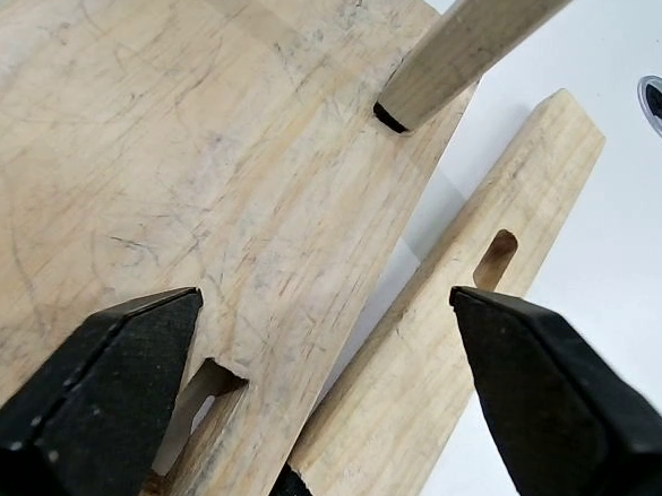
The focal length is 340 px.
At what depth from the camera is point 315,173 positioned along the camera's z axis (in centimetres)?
12.2

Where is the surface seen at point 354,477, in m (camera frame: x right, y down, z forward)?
(0.007, 0.067, 0.095)

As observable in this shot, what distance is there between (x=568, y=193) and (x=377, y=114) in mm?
100

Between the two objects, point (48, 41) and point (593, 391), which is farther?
point (48, 41)

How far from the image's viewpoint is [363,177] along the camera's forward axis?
0.415 feet

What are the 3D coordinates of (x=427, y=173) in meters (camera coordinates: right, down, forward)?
(0.037, -0.028, 0.135)

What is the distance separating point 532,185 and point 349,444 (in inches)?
5.26

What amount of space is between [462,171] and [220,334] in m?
0.138

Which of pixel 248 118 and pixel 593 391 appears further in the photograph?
pixel 248 118

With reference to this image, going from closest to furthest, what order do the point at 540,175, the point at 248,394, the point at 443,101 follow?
the point at 248,394 → the point at 443,101 → the point at 540,175

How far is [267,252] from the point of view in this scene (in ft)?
0.359

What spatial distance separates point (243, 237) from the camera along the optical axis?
0.109 m

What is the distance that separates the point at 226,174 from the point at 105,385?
0.073 m

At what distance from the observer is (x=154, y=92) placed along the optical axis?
116 millimetres

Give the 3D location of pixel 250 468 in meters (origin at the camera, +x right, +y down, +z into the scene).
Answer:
(-0.021, 0.058, 0.087)

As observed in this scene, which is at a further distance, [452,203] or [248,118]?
[452,203]

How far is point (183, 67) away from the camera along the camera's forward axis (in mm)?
121

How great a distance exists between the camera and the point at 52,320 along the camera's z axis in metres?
0.088

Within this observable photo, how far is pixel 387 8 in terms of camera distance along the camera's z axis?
0.154 metres

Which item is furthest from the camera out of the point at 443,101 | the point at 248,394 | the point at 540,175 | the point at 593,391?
the point at 540,175

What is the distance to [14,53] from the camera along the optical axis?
0.106 m

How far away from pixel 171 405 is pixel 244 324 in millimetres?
28
